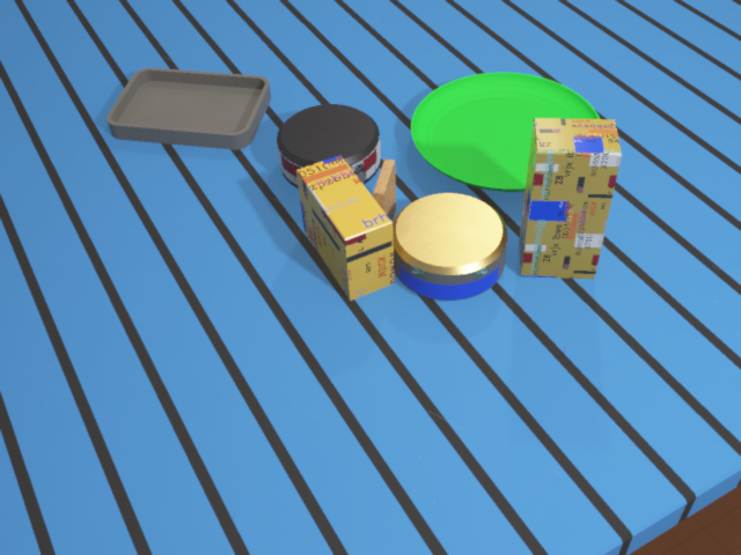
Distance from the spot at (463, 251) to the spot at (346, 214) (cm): 8.7
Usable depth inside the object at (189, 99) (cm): 1.2
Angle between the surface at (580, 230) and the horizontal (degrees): 90
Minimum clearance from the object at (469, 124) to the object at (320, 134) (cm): 2.8
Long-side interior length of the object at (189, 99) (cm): 12.4
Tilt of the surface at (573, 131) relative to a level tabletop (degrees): 0
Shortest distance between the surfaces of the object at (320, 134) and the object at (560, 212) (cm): 13.5
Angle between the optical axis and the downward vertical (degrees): 43
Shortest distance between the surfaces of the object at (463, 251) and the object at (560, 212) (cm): 1.1
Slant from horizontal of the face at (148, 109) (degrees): 0
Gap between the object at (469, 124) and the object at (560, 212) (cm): 4.1
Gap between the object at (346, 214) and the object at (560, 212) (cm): 9.3
